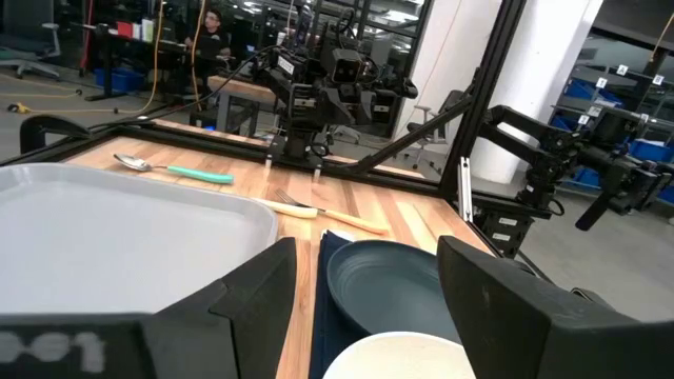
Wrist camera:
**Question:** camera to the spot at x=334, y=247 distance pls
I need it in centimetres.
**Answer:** 47

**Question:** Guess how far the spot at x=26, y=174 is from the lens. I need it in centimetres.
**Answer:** 44

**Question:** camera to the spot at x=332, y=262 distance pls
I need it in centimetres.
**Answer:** 39

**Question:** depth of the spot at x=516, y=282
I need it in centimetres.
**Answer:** 7

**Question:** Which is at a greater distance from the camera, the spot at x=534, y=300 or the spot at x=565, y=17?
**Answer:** spot at x=565, y=17

